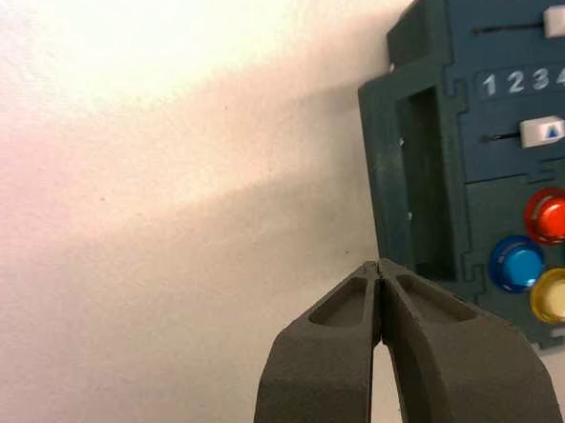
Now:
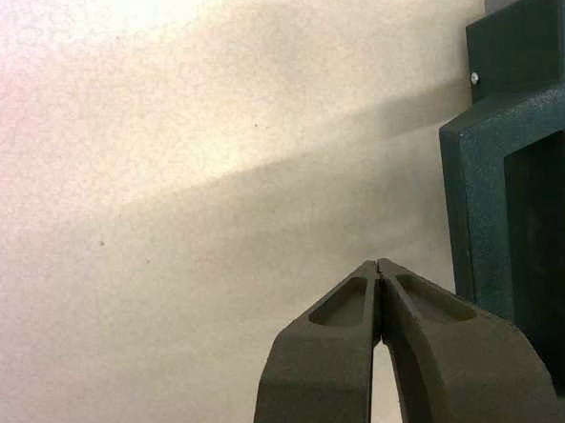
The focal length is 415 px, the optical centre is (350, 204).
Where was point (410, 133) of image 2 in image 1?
[345, 114]
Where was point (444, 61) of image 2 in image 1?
[370, 59]
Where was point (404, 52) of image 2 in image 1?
[340, 52]
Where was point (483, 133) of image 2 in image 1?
[380, 86]
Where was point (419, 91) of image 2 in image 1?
[352, 81]
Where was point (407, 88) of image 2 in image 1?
[342, 78]
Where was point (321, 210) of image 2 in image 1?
[276, 170]
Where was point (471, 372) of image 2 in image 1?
on the gripper
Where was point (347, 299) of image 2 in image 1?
on the gripper
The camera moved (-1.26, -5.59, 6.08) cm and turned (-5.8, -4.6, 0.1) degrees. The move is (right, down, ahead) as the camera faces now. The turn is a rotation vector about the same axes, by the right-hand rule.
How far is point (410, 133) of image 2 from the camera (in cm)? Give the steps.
In image 1: (345, 114)
Lens distortion: small
Without the rotation = (345, 114) rotated by (5.8, 4.6, -0.1) degrees = (379, 69)
Disparity in y = 69 - 133 = -64 px
Pixels from centre = 69 - 204 = -135 px
Depth = (focal length * move down - pixels from centre * move ahead) / disparity = (415 * (-5.59) - (-135) * 6.08) / (-64) = (-2319.85 - (-820.8)) / (-64) = -1499.05 / (-64) = 23.4 cm
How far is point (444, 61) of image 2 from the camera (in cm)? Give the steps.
In image 1: (370, 59)
Lens distortion: small
Without the rotation = (370, 59) rotated by (5.8, 4.6, -0.1) degrees = (405, 9)
Disparity in y = 9 - 61 = -52 px
Pixels from centre = 9 - 204 = -195 px
Depth = (focal length * move down - pixels from centre * move ahead) / disparity = (415 * (-5.59) - (-195) * 6.08) / (-52) = (-2319.85 - (-1185.6)) / (-52) = -1134.25 / (-52) = 21.8 cm
